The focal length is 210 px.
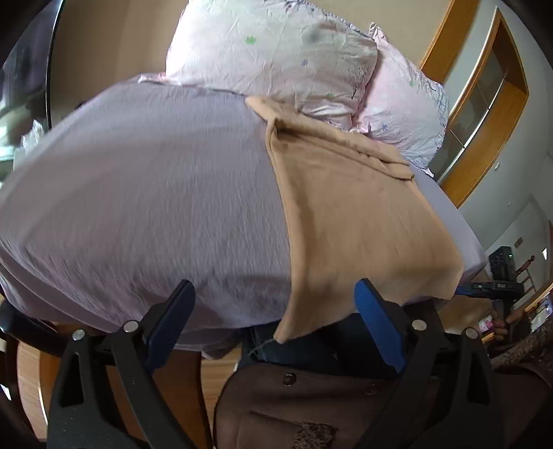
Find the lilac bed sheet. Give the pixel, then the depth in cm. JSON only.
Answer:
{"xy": [156, 193], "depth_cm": 14.7}

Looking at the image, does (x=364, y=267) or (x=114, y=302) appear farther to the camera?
(x=364, y=267)

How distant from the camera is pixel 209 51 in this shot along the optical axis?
1.070ft

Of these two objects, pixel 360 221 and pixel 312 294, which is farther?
pixel 360 221

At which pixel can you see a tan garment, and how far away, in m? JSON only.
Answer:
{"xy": [349, 207], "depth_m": 0.237}

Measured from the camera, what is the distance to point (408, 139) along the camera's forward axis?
595mm

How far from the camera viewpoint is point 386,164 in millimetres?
451

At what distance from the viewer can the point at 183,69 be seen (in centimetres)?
34.6

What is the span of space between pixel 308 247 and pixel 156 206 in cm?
12.2

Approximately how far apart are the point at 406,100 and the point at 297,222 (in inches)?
25.84

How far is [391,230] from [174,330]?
10.18 inches

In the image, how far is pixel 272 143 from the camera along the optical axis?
270 mm

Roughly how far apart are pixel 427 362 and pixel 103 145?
29.6 centimetres

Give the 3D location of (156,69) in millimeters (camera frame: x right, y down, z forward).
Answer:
(-367, -481, 441)

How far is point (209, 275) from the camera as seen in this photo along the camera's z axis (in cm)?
12.8

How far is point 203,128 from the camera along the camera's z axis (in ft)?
0.822

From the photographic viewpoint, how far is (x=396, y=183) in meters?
0.394

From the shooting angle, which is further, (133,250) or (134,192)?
(134,192)

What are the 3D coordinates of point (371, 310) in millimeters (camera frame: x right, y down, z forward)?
(47, 41, 90)
